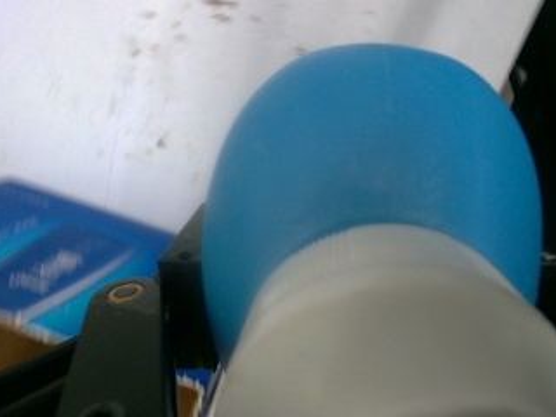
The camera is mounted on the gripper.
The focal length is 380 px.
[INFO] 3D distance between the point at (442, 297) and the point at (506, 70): 30.9 cm
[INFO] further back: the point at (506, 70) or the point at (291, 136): the point at (506, 70)
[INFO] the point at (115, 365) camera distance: 6.8 cm
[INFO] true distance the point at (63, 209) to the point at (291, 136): 31.8 cm
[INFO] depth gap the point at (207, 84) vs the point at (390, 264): 26.1 cm
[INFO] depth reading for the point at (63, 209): 34.0 cm
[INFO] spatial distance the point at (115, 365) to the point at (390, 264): 5.1 cm
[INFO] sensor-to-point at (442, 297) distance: 5.5 cm
